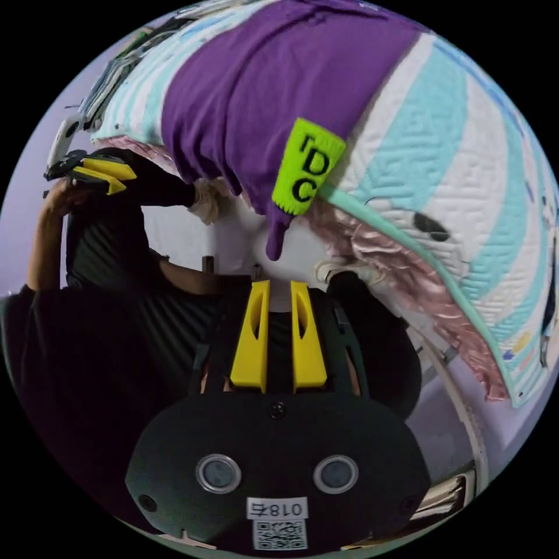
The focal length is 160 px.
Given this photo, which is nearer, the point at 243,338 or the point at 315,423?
the point at 315,423

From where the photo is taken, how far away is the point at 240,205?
0.767 meters

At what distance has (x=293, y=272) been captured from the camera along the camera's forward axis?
0.797 m

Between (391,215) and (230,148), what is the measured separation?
0.628 ft

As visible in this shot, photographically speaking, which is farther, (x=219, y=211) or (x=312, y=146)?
(x=219, y=211)

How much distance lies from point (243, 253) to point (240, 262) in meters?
0.052

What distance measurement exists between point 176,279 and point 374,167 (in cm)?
39.2

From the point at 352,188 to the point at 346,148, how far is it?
1.64 inches

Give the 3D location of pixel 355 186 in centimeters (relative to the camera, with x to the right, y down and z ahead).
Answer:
(7.8, -10.1, 13.9)

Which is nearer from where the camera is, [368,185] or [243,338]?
[243,338]

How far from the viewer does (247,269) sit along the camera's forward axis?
869 mm

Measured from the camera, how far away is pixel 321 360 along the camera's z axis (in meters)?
0.066

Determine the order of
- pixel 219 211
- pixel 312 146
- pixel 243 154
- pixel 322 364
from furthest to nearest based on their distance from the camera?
pixel 219 211 > pixel 243 154 > pixel 312 146 > pixel 322 364

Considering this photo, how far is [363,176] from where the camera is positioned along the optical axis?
0.418 ft

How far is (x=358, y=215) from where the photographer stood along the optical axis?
0.533 ft

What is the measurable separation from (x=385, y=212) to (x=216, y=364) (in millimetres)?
192

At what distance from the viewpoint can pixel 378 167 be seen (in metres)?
0.113

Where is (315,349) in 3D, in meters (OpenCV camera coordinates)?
(0.017, 0.030, 0.071)

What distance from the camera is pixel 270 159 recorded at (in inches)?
5.29

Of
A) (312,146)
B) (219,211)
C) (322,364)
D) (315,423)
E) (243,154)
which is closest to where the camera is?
(315,423)

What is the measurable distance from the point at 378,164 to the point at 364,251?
7.19 inches

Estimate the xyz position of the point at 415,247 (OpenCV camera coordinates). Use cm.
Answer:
(15.6, -4.3, 14.6)

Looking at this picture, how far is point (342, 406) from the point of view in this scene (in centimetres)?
4.4
